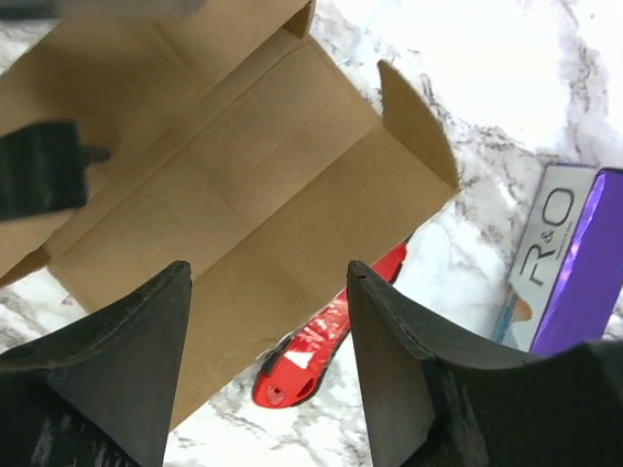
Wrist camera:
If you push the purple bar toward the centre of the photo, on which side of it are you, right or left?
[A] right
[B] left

[A]

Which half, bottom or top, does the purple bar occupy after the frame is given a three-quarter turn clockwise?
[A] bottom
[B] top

[B]

